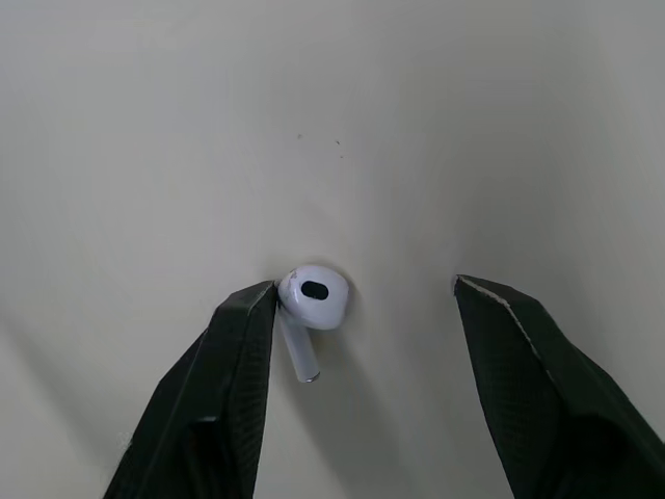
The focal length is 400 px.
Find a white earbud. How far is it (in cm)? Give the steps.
Position in the image: (313, 291)
Endpoints: (280, 322), (338, 324)
Apparent size = √((338 − 280)² + (324 − 322)²) = 58 px
Real size ≈ 1.5 cm
Depth = focal length × real size ÷ apparent size = 400 × 1.5 ÷ 58 = 10.3 cm
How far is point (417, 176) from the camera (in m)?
0.098
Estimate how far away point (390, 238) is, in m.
0.102
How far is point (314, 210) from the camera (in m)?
0.101
